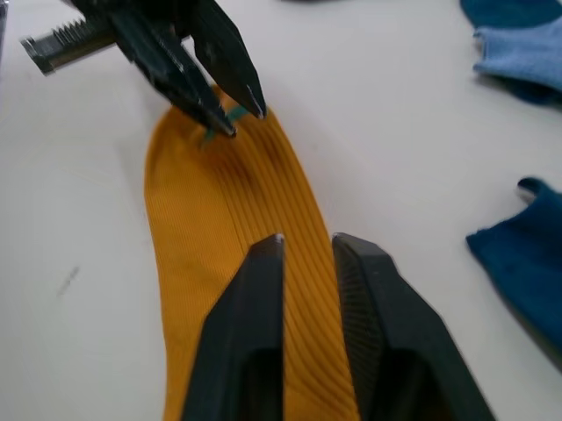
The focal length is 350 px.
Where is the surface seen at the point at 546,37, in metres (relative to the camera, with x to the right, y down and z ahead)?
(0.194, -0.128, 0.243)

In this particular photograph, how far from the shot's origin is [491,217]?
0.166 meters

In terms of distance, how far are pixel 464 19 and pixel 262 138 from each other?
235mm

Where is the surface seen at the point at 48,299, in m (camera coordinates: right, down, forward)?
(-0.105, 0.039, 0.155)

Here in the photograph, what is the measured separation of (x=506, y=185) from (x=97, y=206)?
0.219 metres

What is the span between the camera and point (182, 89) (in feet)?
0.452

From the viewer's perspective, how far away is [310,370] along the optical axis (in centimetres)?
12.7

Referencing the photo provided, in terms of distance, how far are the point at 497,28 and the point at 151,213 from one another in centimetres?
29.8

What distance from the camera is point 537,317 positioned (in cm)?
13.2

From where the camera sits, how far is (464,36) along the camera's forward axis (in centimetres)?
27.4

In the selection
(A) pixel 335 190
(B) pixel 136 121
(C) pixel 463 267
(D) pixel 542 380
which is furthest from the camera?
(B) pixel 136 121

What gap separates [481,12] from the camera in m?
0.287

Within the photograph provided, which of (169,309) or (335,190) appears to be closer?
(169,309)

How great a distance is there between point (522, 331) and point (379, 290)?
104mm

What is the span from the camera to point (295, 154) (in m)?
0.188

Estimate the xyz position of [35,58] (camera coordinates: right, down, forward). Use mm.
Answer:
(-107, -69, 149)

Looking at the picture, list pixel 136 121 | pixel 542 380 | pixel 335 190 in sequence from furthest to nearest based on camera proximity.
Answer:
pixel 136 121, pixel 335 190, pixel 542 380

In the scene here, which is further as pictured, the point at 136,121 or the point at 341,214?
the point at 136,121

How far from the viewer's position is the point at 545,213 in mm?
149

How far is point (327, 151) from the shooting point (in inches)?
7.82

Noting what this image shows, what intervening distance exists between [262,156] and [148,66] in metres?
0.070

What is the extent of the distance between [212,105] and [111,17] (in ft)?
0.218

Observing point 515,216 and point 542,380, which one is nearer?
point 542,380
